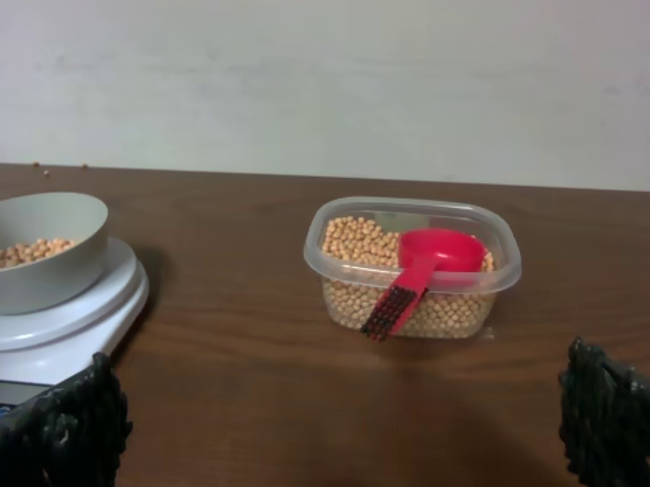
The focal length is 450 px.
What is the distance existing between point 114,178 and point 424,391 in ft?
1.69

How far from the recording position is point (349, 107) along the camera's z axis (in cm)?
56.9

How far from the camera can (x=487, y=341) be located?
34.0 centimetres

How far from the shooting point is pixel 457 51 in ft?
1.71

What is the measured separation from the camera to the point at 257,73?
55.9cm

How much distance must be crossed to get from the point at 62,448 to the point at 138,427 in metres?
0.23

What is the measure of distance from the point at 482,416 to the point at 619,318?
17.0cm

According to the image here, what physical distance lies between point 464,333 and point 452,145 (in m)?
0.33

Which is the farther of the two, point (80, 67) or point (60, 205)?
point (80, 67)

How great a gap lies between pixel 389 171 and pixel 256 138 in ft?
0.61

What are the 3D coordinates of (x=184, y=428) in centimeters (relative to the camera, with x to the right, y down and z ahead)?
(-8.8, 11.6, 27.9)

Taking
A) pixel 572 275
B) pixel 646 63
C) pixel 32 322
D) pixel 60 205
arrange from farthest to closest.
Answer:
1. pixel 646 63
2. pixel 572 275
3. pixel 60 205
4. pixel 32 322

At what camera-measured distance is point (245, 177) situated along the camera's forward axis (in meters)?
0.62

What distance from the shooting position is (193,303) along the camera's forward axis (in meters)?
0.39

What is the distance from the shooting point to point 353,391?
300mm

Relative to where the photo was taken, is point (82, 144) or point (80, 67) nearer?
point (80, 67)

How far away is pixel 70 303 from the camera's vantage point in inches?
12.75

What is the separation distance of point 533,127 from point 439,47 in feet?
0.52

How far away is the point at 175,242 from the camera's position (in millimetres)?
469

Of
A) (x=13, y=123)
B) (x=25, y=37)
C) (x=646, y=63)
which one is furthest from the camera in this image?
(x=13, y=123)

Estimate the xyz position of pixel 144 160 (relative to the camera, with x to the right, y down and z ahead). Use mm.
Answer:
(-258, -119, 638)

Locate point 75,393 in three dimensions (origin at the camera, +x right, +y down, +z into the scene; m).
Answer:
(-0.047, 0.028, 0.085)

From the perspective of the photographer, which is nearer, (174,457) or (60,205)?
(174,457)
